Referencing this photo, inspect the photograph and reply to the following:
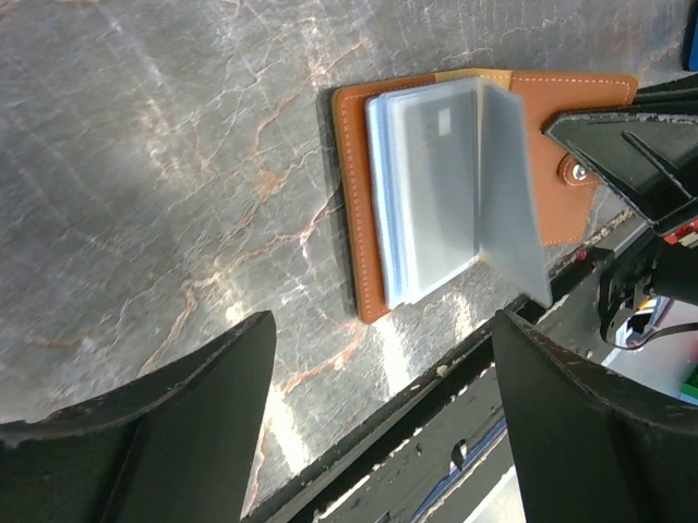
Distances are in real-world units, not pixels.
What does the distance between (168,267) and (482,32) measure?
0.589 feet

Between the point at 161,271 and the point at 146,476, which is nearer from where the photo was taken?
the point at 146,476

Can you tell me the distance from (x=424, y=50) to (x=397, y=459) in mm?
217

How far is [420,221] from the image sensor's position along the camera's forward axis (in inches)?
8.27

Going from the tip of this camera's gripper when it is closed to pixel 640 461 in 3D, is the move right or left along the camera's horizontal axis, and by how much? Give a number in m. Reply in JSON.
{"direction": "right", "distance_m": 0.028}

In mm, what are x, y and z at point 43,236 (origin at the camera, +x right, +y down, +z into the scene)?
(-85, -7, 139)

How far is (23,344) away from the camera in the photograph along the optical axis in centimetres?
14.3

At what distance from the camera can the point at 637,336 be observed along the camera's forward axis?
0.455 m

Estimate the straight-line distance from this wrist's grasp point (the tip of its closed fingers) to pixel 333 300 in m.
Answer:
0.063

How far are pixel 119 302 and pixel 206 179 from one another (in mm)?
48

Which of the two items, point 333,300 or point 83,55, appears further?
point 333,300

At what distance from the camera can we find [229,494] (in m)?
0.107

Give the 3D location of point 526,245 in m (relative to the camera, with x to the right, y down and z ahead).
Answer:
(0.081, -0.007, 0.210)

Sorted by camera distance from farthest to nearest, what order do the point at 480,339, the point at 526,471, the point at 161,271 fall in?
the point at 480,339
the point at 161,271
the point at 526,471

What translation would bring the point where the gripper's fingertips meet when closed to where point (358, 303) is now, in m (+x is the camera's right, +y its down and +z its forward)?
(-0.006, 0.000, 0.066)

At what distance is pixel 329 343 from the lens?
21.5cm

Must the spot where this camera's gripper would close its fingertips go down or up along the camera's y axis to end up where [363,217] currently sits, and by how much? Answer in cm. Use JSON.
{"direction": "up", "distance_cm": 3.7}

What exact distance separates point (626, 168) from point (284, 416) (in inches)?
8.10

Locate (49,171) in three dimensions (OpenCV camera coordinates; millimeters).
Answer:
(-82, -25, 136)

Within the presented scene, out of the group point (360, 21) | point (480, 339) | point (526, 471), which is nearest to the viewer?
point (526, 471)

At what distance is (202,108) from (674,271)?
426mm

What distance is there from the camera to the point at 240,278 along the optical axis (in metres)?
0.179

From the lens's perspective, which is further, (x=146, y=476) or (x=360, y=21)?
(x=360, y=21)

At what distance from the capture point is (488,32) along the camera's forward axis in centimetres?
22.6

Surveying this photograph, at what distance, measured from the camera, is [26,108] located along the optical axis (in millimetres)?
129

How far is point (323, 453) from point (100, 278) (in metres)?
0.136

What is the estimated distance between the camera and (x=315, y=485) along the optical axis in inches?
9.40
